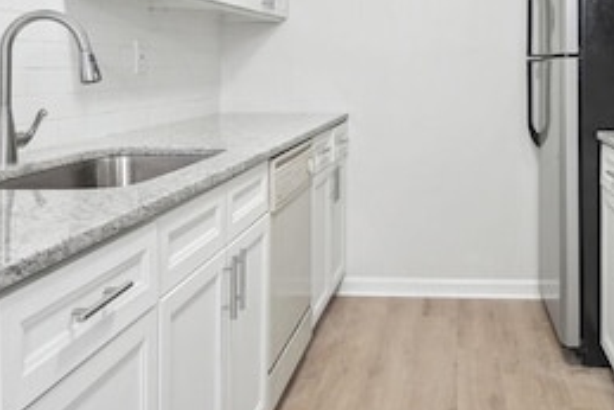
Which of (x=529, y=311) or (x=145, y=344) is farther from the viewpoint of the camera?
(x=529, y=311)

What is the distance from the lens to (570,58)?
2558 millimetres

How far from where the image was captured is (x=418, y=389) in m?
2.68

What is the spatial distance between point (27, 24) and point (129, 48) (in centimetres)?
76

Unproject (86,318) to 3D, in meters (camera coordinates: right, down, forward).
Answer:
(-0.32, 0.16, 1.18)

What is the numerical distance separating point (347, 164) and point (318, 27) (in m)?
0.74

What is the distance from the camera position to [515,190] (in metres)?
3.60

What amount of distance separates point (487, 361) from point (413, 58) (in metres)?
1.58

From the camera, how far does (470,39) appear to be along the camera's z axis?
139 inches

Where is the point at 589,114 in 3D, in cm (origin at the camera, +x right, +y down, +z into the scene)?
(108, -34, 257)

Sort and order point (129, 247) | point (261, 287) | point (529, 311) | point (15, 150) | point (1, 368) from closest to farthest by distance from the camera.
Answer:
1. point (1, 368)
2. point (129, 247)
3. point (15, 150)
4. point (261, 287)
5. point (529, 311)

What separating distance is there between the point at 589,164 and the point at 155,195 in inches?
71.0

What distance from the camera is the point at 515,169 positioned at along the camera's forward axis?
3584 millimetres

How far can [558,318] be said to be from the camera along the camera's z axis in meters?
2.90

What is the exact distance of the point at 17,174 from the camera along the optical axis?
71.7 inches

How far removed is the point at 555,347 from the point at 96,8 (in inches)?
87.4

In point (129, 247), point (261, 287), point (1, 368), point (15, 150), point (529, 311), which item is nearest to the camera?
point (1, 368)

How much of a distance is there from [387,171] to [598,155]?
4.38ft

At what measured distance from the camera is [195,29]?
3378 millimetres

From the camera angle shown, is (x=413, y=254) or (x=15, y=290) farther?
(x=413, y=254)

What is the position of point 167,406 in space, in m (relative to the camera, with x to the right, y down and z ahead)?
(-0.26, 0.39, 1.56)

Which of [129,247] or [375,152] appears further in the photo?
[375,152]

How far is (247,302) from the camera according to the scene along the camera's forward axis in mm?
2127
